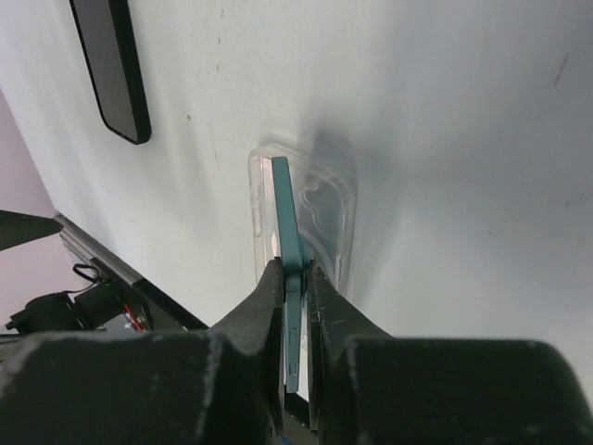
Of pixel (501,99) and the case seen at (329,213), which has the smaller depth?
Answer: Pixel (501,99) is closest.
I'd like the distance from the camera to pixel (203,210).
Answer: Pixel (203,210) sits about 12.3 inches away.
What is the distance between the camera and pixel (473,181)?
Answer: Pixel (473,181) sits about 5.8 inches away.
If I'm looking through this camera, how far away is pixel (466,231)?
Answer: Somewhere near 6.2 inches.
